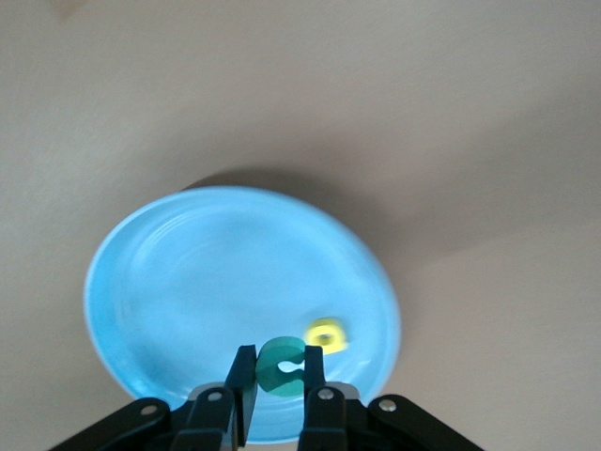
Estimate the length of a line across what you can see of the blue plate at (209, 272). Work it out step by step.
Real size ≈ 18.8 cm
Opposite edges: (84, 302), (391, 290)
Size in pixels = sqrt((391 - 84)^2 + (302 - 290)^2) = 307 px
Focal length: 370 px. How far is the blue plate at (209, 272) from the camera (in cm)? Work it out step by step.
Distance = focal length * real size / size in pixels = 370 * 18.8 / 307 = 22.7 cm
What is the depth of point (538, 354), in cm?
25.0
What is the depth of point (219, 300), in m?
0.244
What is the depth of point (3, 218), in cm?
23.3
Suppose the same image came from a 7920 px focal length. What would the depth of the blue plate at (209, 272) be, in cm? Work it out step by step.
Distance = focal length * real size / size in pixels = 7920 * 18.8 / 307 = 485.0 cm
